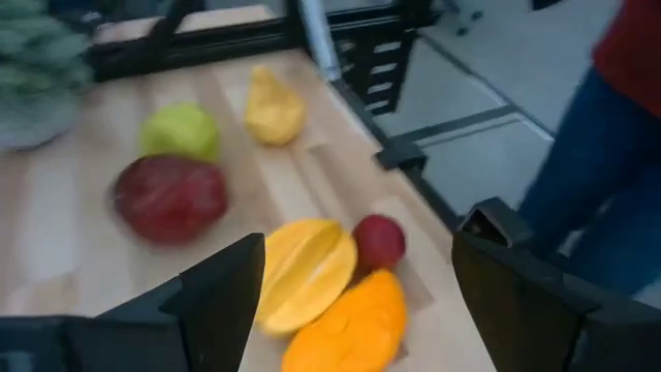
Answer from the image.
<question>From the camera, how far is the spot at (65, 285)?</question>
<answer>Approx. 0.269 m.</answer>
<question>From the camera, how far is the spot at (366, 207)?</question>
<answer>Approx. 0.342 m.</answer>
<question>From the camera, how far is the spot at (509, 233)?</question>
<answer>Approx. 0.264 m.</answer>
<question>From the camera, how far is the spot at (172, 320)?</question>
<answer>Approx. 0.056 m.</answer>
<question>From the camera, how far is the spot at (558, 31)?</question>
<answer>Approx. 2.726 m.</answer>
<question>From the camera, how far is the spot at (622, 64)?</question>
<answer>Approx. 0.551 m.</answer>
